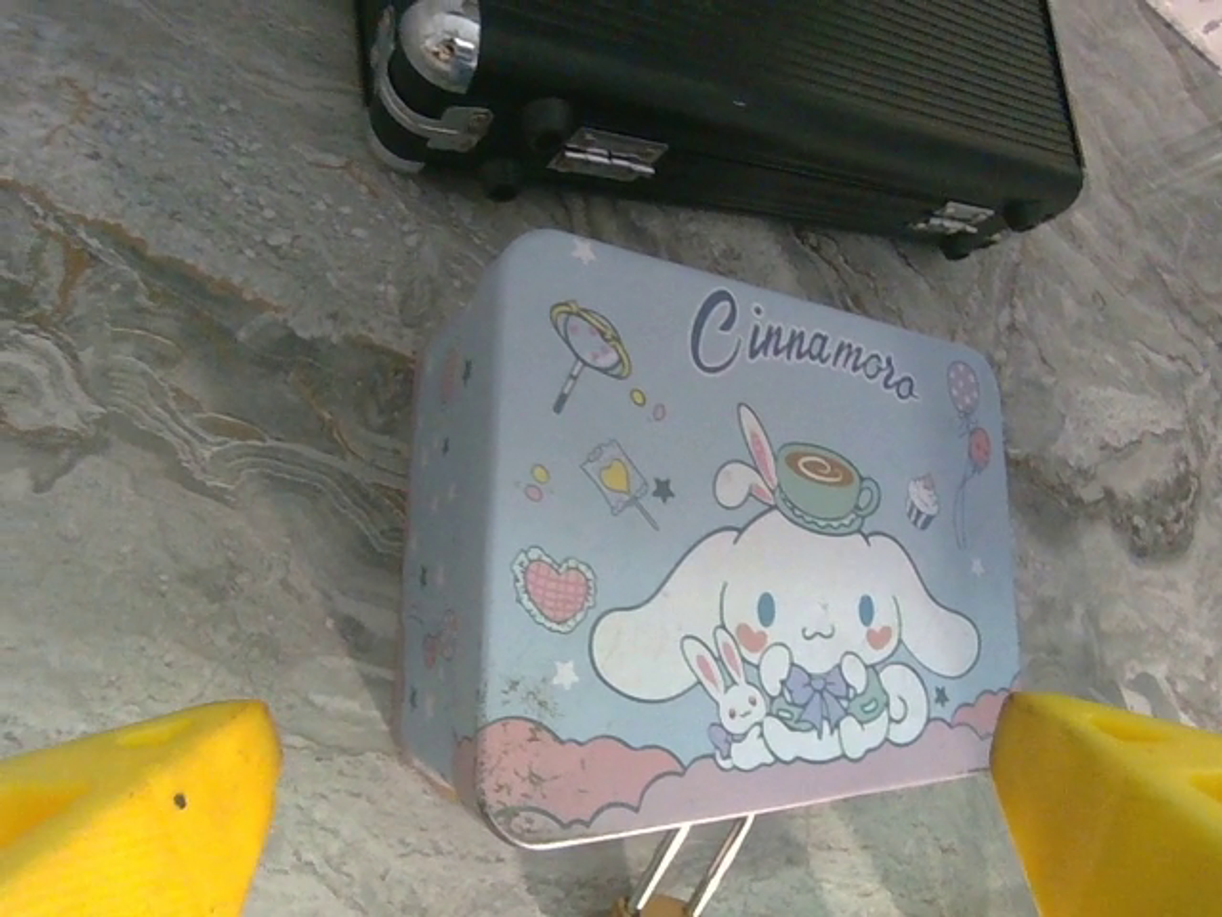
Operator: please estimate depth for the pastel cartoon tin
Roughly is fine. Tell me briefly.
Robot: Somewhere near 17 cm.
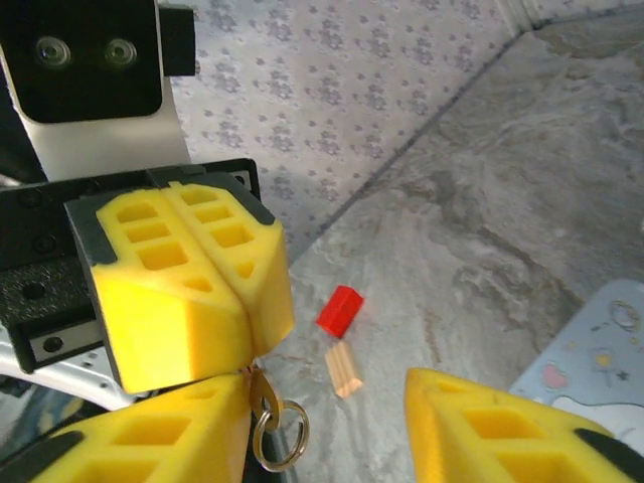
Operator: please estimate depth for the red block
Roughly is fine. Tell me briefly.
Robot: Somewhere near 49 cm.
